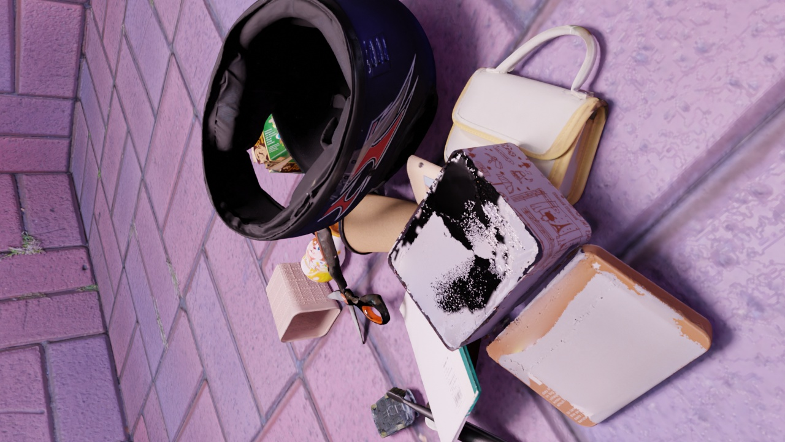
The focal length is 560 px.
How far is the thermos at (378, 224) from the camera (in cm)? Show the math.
Edge pixels: (339, 221), (408, 221)
Actual size across the line of sight ≈ 9.3 cm
Size in the image = 408 - 339 = 69 px
Distance from the camera = focal length * actual size / size in the image = 560 * 9.3 / 69 = 75.5 cm
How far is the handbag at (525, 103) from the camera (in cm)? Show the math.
Edge pixels: (582, 26), (534, 164)
Actual size across the line of sight ≈ 15.2 cm
Size in the image = sqrt((582 - 534)^2 + (164 - 26)^2) = 146 px
Distance from the camera = focal length * actual size / size in the image = 560 * 15.2 / 146 = 58.3 cm
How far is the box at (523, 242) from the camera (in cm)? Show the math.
Edge pixels: (447, 160), (678, 370)
Actual size across the line of sight ≈ 29.7 cm
Size in the image = sqrt((678 - 447)^2 + (370 - 160)^2) = 312 px
Distance from the camera = focal length * actual size / size in the image = 560 * 29.7 / 312 = 53.3 cm
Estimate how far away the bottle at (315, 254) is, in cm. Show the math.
Edge pixels: (338, 223), (304, 275)
Actual size across the line of sight ≈ 10.0 cm
Size in the image = sqrt((338 - 304)^2 + (275 - 223)^2) = 62 px
Distance from the camera = focal length * actual size / size in the image = 560 * 10.0 / 62 = 90.3 cm
